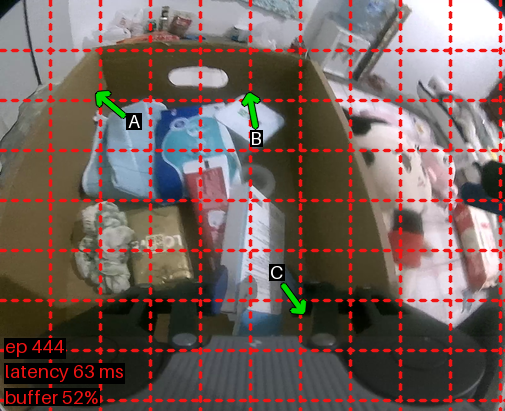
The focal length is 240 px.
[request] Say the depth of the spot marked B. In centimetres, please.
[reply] about 29.3 cm
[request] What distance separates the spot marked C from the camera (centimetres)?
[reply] about 9.8 cm
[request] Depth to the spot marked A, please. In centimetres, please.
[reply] about 22.4 cm
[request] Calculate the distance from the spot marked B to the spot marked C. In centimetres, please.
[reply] about 28.5 cm
